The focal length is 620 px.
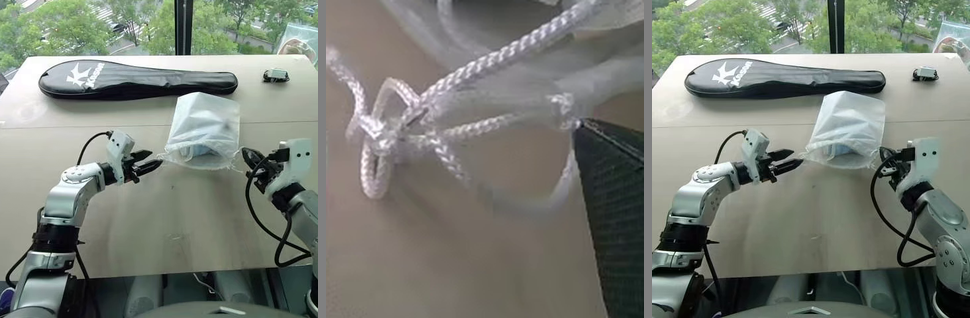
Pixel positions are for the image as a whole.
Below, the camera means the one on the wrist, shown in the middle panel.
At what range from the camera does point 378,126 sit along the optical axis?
143 mm

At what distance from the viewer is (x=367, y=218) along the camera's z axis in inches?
5.21

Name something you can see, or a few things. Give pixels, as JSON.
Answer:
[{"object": "knotted white cord", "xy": [396, 139]}]

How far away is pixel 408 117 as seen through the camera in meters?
0.135

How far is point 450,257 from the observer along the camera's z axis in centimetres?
13.2

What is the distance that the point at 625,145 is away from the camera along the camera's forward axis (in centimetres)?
8.9

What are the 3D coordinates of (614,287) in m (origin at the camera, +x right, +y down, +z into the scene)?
(0.017, 0.017, 0.091)

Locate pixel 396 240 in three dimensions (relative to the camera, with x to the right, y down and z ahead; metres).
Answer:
(-0.019, 0.017, 0.131)

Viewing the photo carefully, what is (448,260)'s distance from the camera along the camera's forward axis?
131 millimetres

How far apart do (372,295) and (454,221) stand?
0.024m

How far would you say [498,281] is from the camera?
131 millimetres

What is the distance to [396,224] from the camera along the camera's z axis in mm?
133
